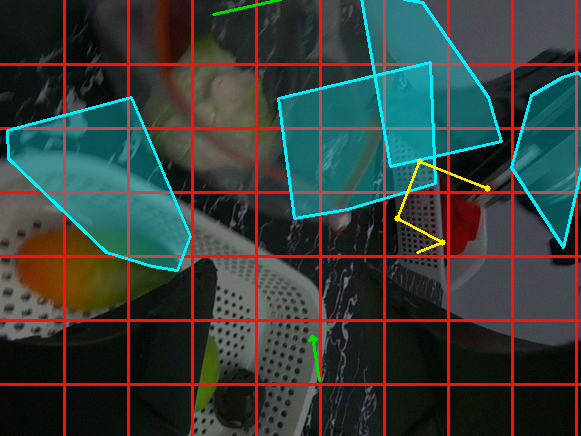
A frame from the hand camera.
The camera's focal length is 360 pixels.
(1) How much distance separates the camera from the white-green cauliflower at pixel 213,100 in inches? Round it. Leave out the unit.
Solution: 12
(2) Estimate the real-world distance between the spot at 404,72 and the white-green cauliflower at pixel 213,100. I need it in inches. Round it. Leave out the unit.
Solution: 22
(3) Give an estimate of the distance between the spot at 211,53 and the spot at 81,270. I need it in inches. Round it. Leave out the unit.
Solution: 8
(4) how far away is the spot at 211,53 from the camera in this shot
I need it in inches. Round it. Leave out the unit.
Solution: 12
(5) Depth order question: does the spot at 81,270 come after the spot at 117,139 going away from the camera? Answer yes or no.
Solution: No.
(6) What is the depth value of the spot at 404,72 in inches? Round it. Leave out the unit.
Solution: 28
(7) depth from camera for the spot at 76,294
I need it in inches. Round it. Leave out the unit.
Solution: 10
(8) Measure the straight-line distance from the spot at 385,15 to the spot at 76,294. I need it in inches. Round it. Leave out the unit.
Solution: 25
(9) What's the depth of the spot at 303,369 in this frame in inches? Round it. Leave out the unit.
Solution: 16
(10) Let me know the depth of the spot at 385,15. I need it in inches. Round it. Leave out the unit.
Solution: 24
